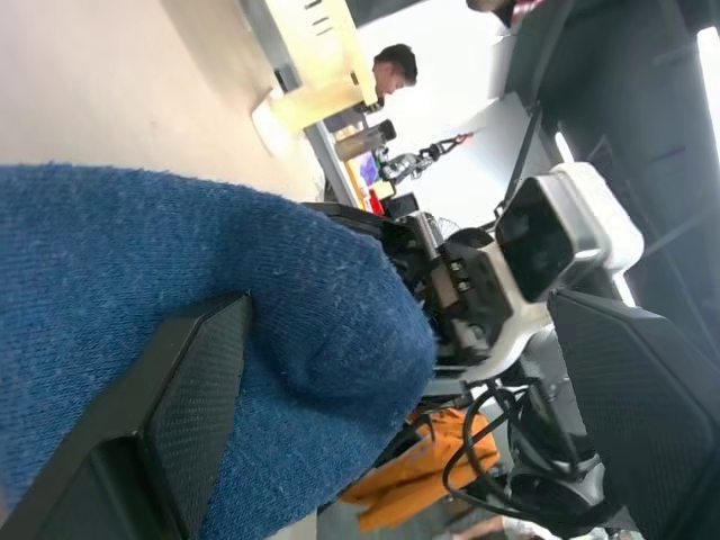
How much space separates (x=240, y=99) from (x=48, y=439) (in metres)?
0.322

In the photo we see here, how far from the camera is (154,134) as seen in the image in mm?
186

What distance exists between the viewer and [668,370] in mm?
62

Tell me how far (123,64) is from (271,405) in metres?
0.164

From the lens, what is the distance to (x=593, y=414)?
8.2 cm

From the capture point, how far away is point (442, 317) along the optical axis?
0.183m

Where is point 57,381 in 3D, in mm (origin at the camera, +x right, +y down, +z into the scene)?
(-52, 19, 75)

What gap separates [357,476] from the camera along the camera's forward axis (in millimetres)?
112

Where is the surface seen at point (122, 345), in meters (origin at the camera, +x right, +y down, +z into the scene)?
(-0.046, 0.015, 0.085)

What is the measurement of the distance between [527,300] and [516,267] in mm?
14

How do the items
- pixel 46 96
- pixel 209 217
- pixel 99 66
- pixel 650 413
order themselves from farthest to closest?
1. pixel 99 66
2. pixel 46 96
3. pixel 209 217
4. pixel 650 413

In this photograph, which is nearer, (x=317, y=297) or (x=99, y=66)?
(x=317, y=297)

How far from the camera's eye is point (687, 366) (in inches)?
2.46

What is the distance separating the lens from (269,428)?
0.099m

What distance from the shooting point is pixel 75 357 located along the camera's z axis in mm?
78

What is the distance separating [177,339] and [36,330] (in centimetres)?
2.7

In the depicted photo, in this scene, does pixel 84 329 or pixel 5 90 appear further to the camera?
pixel 5 90

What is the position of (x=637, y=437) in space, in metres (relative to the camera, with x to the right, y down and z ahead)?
(0.044, 0.026, 0.069)

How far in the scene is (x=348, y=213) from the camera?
197mm

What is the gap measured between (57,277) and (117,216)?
15 millimetres

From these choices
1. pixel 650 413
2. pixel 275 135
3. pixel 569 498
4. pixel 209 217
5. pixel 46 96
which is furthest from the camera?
pixel 275 135

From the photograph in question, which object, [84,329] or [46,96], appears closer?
[84,329]

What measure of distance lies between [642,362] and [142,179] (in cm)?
9.6
